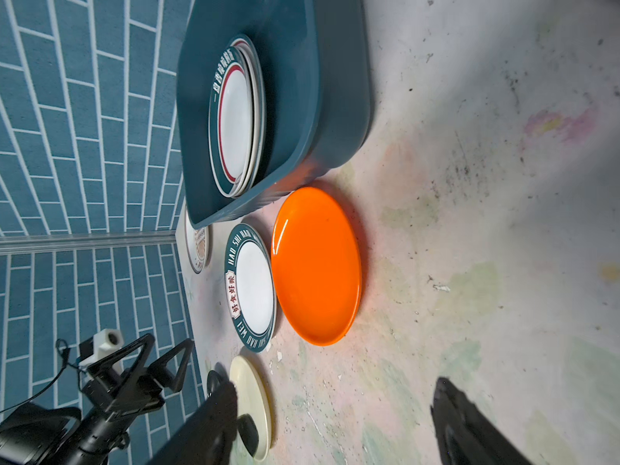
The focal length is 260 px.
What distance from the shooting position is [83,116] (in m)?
0.54

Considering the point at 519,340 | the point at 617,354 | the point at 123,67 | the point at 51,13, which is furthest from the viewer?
the point at 123,67

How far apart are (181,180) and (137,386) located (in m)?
0.54

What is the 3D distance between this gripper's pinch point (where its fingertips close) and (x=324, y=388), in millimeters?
228

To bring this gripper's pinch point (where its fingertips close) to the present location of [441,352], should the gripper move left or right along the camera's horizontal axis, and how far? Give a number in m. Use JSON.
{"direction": "right", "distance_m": 0.087}

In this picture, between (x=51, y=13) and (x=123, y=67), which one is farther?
(x=123, y=67)

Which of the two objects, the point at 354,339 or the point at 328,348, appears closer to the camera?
the point at 354,339

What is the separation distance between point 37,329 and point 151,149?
20.15 inches

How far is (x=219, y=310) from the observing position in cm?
58.8

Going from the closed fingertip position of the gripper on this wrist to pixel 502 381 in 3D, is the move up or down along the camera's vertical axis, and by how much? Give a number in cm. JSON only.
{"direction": "down", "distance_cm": 3.0}

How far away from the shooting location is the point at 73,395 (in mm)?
667

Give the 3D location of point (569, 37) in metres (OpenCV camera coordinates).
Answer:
(0.125, -0.089, 0.120)

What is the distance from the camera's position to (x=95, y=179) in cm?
67.3

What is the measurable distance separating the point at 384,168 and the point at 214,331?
0.57 m

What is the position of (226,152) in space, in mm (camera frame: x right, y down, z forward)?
(-132, -118, 436)

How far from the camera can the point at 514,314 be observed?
140 millimetres

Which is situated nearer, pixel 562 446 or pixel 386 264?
pixel 562 446

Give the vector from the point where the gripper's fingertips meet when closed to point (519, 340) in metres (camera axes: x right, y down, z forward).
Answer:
(0.114, 0.004, 0.047)

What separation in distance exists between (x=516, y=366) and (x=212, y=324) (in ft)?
2.03

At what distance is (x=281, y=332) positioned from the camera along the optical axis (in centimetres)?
36.4

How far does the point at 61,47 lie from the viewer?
17.49 inches

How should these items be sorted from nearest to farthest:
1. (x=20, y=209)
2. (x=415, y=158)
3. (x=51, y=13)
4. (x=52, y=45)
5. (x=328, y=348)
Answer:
(x=415, y=158) → (x=328, y=348) → (x=51, y=13) → (x=52, y=45) → (x=20, y=209)

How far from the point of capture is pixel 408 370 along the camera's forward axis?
19.9cm

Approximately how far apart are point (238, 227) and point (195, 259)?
0.32 meters

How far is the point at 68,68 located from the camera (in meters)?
0.47

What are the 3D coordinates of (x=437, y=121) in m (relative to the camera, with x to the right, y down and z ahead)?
(0.087, -0.070, 0.174)

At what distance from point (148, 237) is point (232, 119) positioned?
676 millimetres
